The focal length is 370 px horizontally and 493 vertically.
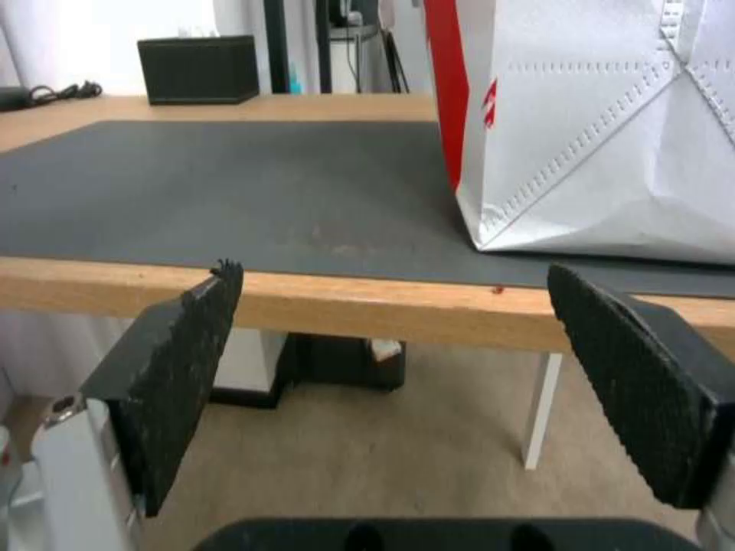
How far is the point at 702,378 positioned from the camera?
73mm

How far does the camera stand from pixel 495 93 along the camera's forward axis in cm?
24.6

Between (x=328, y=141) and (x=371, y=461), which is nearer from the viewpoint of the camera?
(x=328, y=141)

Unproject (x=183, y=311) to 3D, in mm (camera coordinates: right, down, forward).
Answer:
(-47, 7, 93)

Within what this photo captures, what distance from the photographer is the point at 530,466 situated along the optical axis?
1129mm

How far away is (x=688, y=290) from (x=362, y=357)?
1183mm

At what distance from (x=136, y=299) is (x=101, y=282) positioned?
0.031 meters

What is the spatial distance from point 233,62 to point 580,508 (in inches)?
47.91

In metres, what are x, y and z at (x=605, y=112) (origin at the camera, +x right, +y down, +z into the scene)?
(0.149, -0.078, 0.234)

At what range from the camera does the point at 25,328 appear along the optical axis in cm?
128.3

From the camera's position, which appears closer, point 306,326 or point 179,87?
point 306,326

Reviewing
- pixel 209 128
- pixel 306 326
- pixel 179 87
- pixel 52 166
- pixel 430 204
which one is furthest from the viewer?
pixel 179 87

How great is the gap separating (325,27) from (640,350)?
1601 mm

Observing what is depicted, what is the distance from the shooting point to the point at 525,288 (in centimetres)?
25.8

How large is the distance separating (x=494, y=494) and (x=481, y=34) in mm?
1054

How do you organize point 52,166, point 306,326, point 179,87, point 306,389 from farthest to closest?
point 306,389 > point 179,87 > point 52,166 > point 306,326

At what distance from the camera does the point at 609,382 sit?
0.096 meters

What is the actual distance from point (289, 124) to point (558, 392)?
1.194m

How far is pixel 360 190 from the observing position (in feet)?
1.310

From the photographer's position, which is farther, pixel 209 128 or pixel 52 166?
pixel 209 128

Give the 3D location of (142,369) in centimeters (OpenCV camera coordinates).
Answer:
(-4.7, 1.4, 7.7)

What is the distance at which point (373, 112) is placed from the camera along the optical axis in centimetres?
68.4

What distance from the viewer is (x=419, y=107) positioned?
711 millimetres
